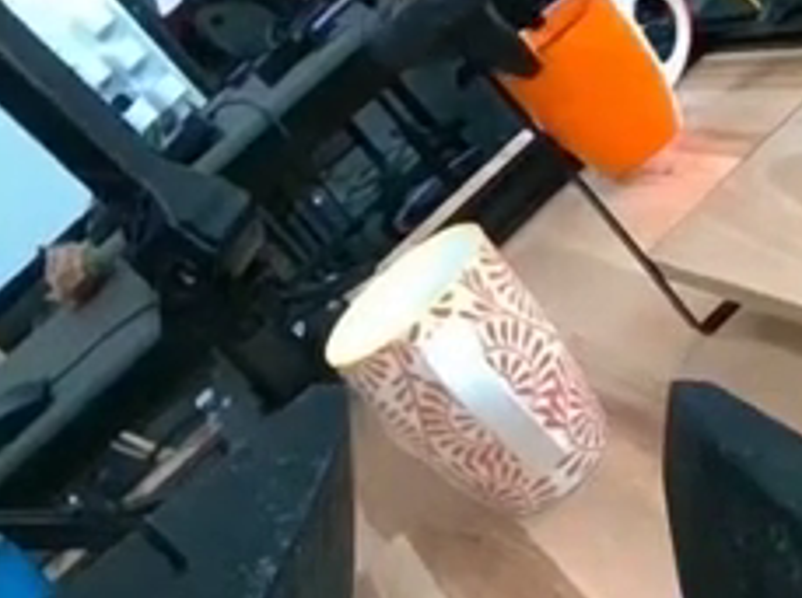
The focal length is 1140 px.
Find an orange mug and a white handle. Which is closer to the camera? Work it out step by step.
Orange mug: at (597, 96), depth ~ 68.9 cm
White handle: at (450, 351), depth ~ 44.0 cm
Compare the depths: 44.0 < 68.9
Answer: white handle
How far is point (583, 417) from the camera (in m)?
0.480
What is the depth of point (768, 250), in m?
0.425
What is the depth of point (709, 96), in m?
0.733
